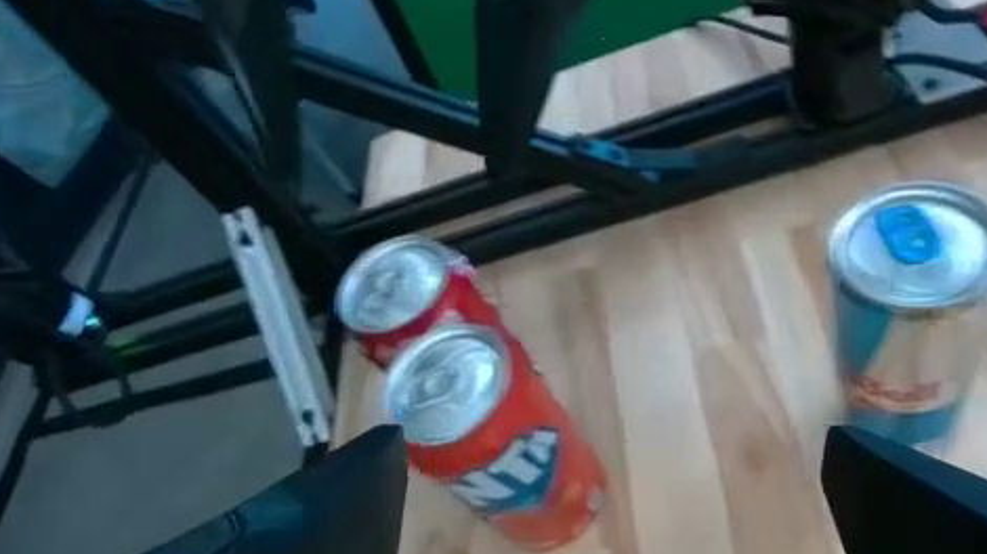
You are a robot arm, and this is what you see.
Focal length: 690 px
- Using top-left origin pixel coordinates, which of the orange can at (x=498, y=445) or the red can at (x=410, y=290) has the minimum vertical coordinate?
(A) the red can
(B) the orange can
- (A)
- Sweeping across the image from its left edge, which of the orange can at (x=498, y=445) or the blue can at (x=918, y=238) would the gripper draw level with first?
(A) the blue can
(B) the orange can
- (B)
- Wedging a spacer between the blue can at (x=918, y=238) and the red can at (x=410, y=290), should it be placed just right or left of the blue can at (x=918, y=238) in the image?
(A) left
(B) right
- (A)
